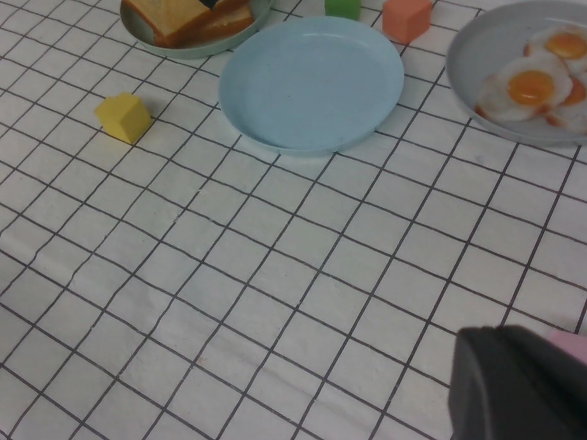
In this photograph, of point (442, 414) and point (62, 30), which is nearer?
point (442, 414)

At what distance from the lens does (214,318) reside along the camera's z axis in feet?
1.569

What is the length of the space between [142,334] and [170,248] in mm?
85

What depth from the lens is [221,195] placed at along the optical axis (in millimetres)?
548

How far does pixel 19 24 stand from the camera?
0.740m

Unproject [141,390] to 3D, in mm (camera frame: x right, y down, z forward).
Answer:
(-121, 135, 451)

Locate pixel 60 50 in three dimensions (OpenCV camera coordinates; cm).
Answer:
(-28.5, -20.7, 69.9)

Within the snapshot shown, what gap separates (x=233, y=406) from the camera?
436 mm

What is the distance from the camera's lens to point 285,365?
0.449 meters

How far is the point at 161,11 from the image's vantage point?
635 mm

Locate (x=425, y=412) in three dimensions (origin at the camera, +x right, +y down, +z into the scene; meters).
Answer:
(0.095, 0.139, 0.420)

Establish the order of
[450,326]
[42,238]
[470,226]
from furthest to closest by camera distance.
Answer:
[42,238] > [470,226] > [450,326]

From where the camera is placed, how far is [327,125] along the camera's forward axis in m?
0.576

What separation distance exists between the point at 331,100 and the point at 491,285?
0.806 feet

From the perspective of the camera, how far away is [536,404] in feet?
0.290

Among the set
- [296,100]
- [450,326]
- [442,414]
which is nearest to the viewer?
[442,414]

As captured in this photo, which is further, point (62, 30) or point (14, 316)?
point (62, 30)

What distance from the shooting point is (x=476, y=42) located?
613 millimetres

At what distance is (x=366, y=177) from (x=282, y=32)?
8.22 inches

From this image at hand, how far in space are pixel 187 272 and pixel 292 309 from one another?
101mm

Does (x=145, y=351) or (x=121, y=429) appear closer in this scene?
(x=121, y=429)

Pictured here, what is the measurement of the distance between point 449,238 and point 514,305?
7.4 cm

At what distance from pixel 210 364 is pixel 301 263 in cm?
11.4
